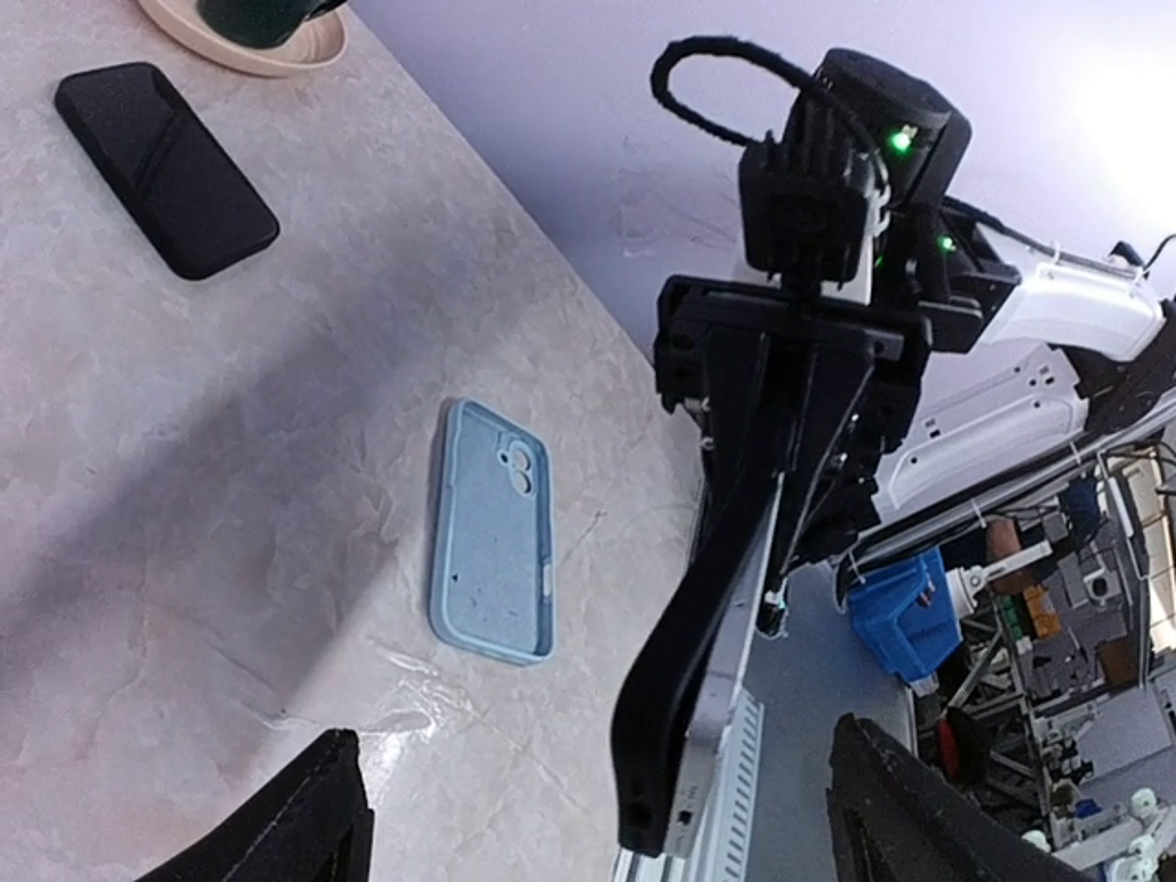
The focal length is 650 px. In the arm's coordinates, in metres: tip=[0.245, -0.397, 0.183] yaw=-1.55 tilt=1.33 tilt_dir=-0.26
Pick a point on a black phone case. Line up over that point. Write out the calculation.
Black phone case: at (177, 252)
Where the gripper would land: (232, 817)
Error right in the picture ≈ -0.116 m
Error up in the picture ≈ 0.216 m
Picture right, in the arm's axes = (cos(yaw), sin(yaw)) = (cos(-1.55), sin(-1.55)) = (0.021, -1.000)
Picture up, in the arm's axes = (-sin(yaw), cos(yaw)) = (1.000, 0.021)
Move = error right * picture right + error up * picture up = -0.116 * (0.021, -1.000) + 0.216 * (1.000, 0.021) = (0.214, 0.121) m
New position = tip + move = (0.245, -0.397) + (0.214, 0.121) = (0.459, -0.276) m
Length of the move = sqrt(0.214^2 + 0.121^2) = 0.246 m
Lined up already (within 0.02 m)? 0.246 >= 0.02, so no
